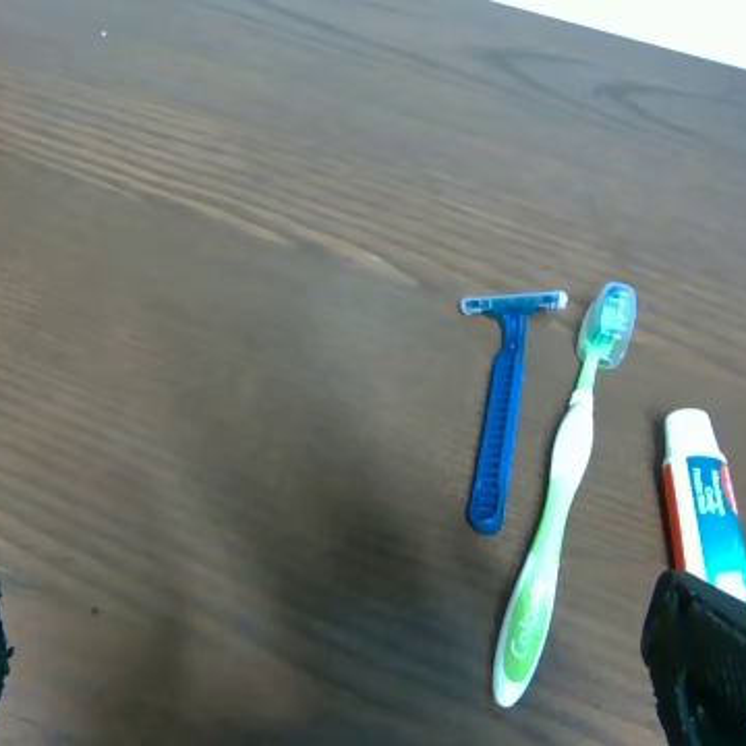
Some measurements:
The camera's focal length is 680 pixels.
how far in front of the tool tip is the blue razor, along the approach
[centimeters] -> 20.9 centimeters
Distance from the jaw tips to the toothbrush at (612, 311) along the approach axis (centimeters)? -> 19.8 centimeters
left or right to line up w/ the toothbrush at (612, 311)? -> right
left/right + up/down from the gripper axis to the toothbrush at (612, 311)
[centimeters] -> 12.9 centimeters to the right and 2.9 centimeters down
